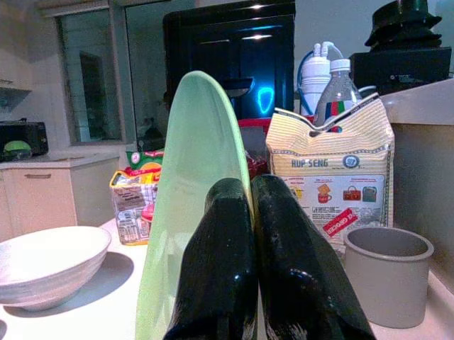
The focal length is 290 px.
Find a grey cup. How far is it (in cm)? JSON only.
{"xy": [386, 272], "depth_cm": 28.1}
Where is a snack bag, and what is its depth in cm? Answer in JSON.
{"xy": [330, 171], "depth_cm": 35.1}
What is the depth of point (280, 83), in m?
0.607
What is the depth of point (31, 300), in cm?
31.0
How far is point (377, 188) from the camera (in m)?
0.339
